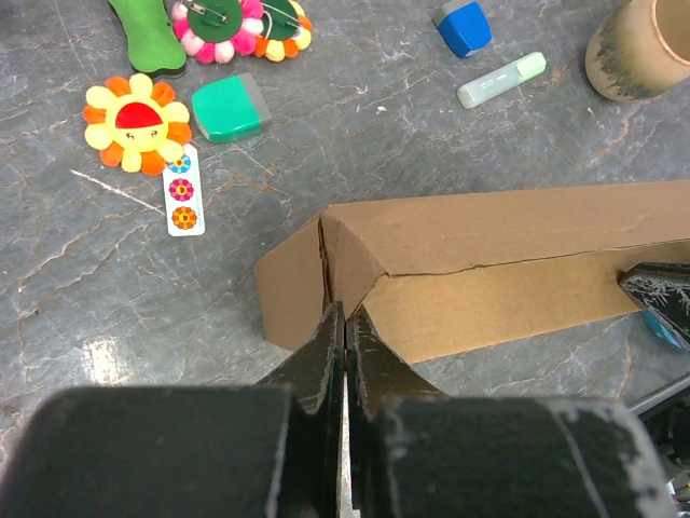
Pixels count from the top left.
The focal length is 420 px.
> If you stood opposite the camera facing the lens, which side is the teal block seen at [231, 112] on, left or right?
right
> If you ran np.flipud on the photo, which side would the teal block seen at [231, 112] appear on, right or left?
left
